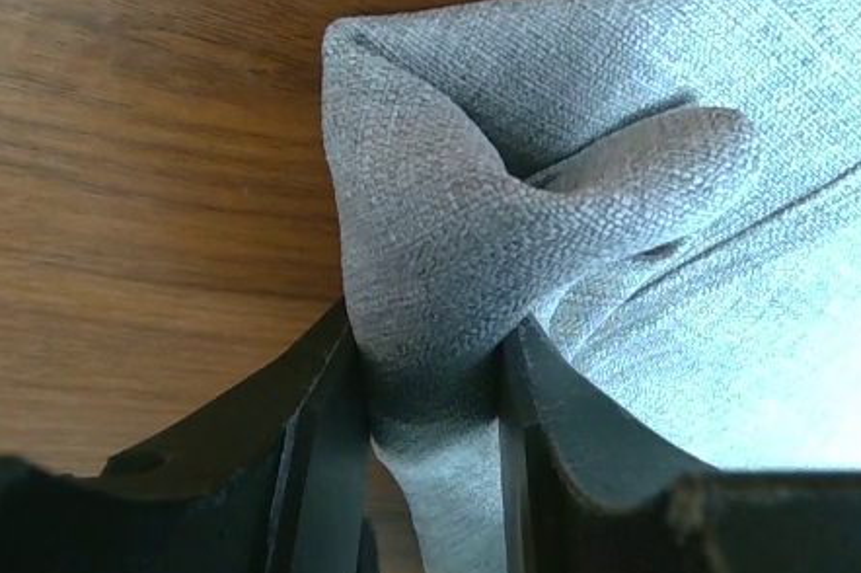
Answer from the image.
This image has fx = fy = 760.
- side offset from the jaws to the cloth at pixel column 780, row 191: right by 7.1 cm
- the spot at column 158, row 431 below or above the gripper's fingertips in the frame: below
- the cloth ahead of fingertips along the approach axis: 2.2 cm
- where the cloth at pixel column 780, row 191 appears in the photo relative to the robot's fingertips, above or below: above
